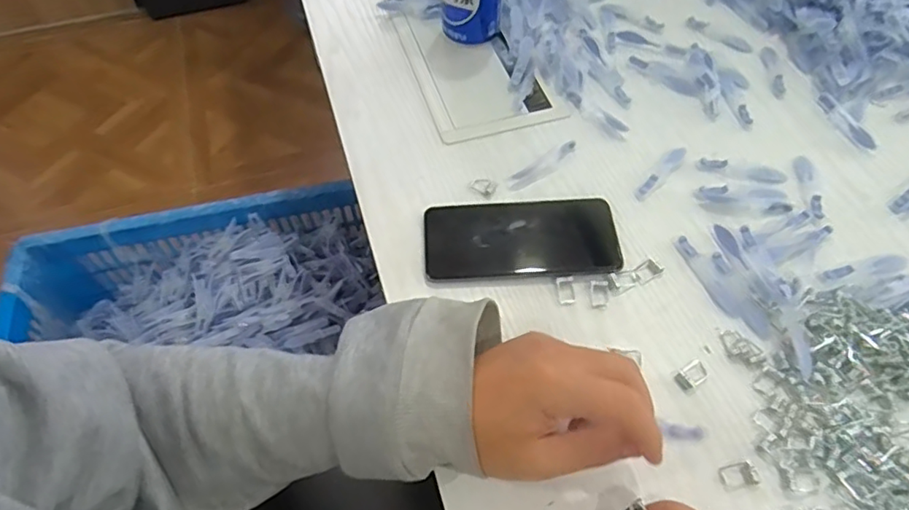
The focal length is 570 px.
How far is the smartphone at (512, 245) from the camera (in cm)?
48.8
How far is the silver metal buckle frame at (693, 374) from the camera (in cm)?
42.2
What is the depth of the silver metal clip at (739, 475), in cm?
38.2
